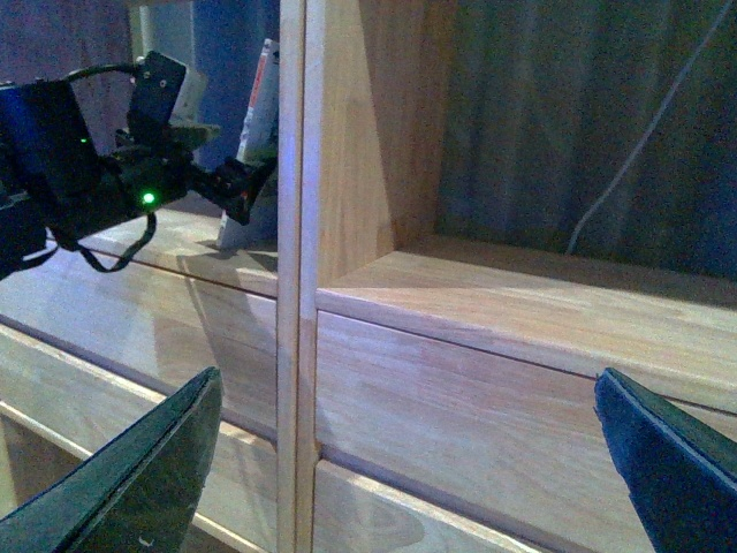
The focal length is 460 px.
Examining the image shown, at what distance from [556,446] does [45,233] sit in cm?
39.1

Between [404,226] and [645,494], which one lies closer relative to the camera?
[645,494]

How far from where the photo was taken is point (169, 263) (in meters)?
0.460

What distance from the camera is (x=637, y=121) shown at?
53.3 cm

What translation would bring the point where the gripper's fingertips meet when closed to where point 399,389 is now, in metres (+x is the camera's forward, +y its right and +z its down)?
(0.268, 0.017, 0.064)

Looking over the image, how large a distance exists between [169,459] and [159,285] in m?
0.437

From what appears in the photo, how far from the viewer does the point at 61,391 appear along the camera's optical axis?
61.6cm

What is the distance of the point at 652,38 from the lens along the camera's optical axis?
508 mm

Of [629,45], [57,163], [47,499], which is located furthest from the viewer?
[629,45]

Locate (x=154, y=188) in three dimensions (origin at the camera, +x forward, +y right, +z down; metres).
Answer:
(0.386, -0.181, -0.079)

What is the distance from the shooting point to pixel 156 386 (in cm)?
52.5

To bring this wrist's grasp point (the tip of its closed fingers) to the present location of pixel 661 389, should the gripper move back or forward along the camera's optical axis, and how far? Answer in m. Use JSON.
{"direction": "forward", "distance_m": 0.177}

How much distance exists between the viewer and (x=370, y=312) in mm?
365

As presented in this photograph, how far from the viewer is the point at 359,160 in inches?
16.04

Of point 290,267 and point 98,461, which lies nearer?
point 98,461

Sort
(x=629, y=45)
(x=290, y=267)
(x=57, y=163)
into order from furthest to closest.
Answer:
(x=629, y=45)
(x=290, y=267)
(x=57, y=163)

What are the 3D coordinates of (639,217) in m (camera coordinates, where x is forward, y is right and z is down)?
(0.557, 0.332, -0.079)

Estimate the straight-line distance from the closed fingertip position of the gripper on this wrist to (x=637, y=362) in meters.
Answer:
0.246

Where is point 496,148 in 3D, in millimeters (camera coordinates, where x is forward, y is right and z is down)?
(606, 170, -178)

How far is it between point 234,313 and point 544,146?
1.421ft

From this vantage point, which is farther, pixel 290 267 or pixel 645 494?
pixel 290 267

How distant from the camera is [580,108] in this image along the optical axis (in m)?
0.556

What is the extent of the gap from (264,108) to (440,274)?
22.6 centimetres

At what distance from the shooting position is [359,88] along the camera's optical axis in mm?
383

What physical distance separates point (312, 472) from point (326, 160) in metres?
0.290

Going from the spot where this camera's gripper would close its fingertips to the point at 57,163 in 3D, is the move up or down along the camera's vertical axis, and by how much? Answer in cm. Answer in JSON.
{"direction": "up", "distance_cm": 10.4}

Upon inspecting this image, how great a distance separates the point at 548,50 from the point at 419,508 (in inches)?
21.04
